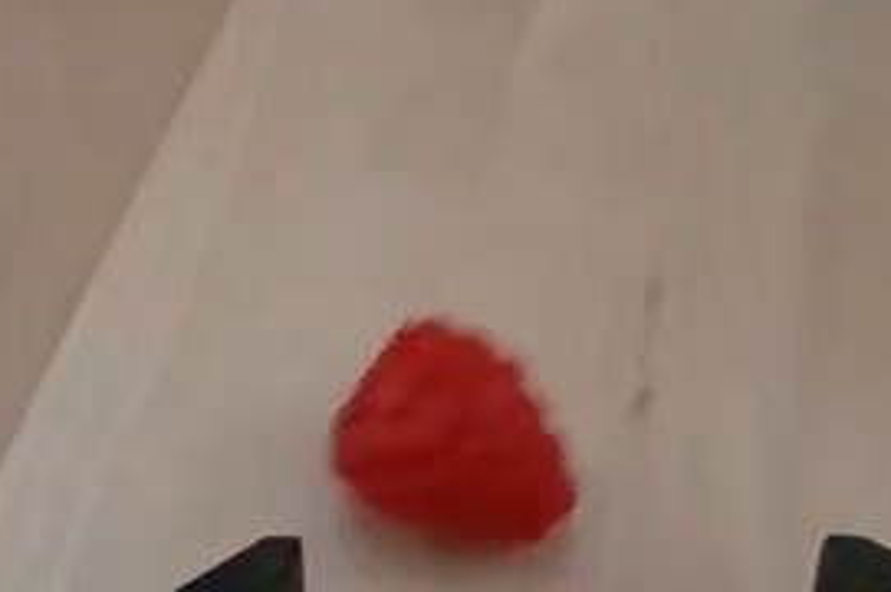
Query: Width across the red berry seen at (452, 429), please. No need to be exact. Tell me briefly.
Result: roughly 28 millimeters
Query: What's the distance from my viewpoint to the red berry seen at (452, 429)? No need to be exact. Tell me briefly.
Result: Looks like 116 millimeters.
